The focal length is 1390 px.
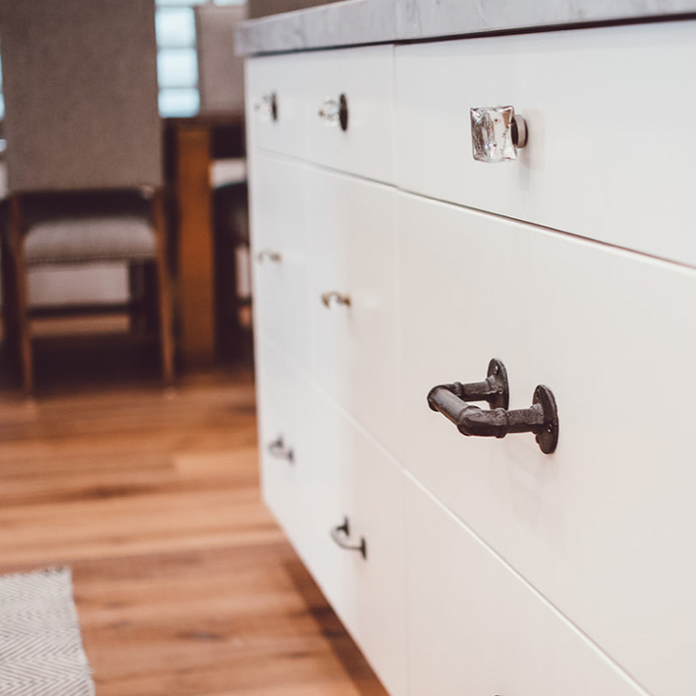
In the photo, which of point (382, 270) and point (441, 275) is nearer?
point (441, 275)

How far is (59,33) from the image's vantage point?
348 centimetres

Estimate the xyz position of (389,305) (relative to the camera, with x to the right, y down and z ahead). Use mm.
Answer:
(39, -40, 1307)

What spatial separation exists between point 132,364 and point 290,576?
6.39ft

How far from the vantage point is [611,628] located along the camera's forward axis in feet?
2.61

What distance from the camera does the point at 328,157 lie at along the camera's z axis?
1.55 meters

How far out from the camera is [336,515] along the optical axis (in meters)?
1.64

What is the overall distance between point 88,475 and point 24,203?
1.18m

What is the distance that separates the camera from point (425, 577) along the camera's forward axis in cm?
124

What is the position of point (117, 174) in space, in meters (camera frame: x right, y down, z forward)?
(-0.57, -0.43, 3.56)

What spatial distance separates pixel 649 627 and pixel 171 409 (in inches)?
107

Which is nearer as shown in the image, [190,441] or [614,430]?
[614,430]

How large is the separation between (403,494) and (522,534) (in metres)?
0.36

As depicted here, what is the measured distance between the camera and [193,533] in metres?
2.37

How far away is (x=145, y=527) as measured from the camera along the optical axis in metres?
2.41

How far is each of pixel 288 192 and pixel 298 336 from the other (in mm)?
181

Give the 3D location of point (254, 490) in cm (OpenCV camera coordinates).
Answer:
(-18, 27, 264)

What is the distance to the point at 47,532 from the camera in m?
2.41

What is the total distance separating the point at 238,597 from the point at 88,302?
309 cm

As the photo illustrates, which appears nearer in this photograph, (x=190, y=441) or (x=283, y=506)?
(x=283, y=506)

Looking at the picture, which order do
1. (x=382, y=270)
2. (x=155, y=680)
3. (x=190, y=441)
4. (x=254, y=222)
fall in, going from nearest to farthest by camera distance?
(x=382, y=270) < (x=155, y=680) < (x=254, y=222) < (x=190, y=441)

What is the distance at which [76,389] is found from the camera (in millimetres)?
3658

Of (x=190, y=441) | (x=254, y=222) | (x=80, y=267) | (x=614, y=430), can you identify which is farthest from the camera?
(x=80, y=267)
